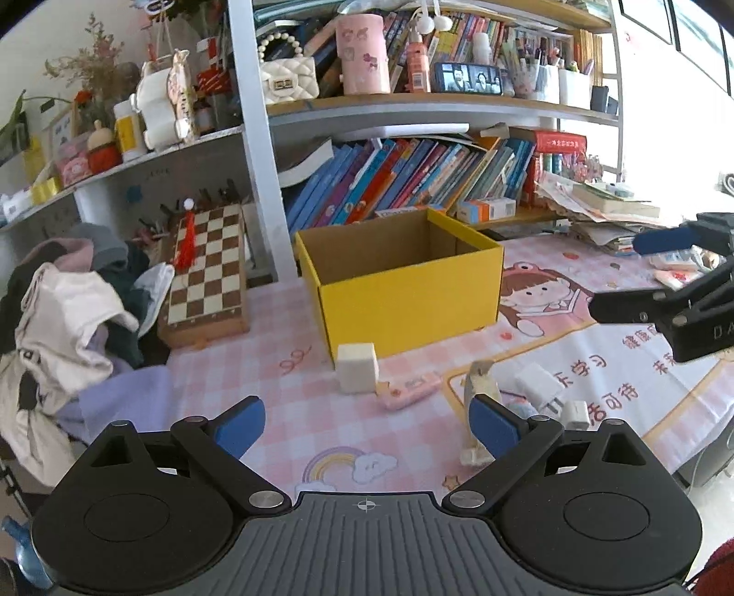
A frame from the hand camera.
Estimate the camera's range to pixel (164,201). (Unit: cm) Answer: 75.3 centimeters
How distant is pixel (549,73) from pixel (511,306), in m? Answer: 0.561 meters
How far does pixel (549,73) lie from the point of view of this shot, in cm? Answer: 54.3 centimeters
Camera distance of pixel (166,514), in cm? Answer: 4.9 centimeters
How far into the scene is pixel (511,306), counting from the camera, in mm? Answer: 501 millimeters
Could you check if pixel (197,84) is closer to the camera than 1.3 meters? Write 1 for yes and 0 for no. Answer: 1
